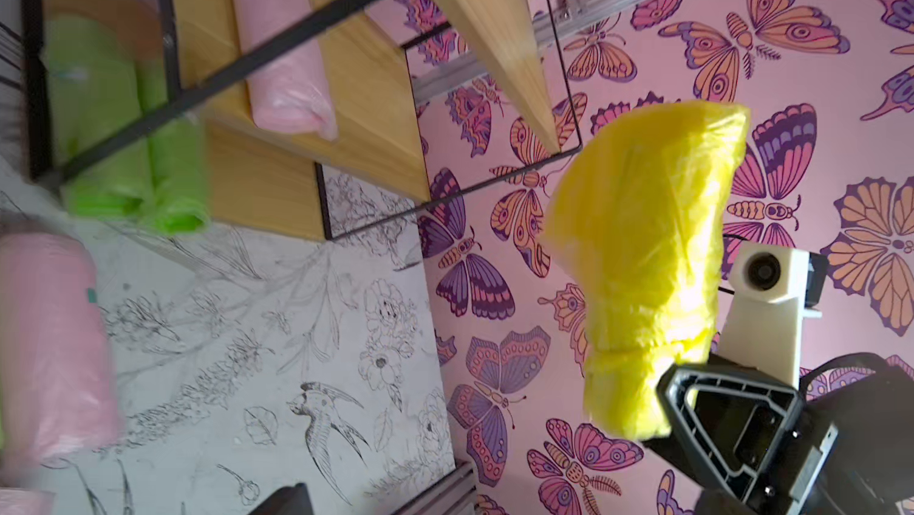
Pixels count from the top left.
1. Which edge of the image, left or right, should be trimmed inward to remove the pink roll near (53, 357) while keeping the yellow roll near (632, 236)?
Left
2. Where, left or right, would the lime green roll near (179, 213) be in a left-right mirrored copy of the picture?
Right
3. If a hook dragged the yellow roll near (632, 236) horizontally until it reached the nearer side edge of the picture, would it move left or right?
Right
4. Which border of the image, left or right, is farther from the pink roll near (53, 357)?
Right
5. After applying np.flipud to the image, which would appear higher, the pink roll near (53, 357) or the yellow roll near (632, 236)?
The pink roll
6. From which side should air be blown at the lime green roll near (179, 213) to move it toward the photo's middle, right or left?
Left
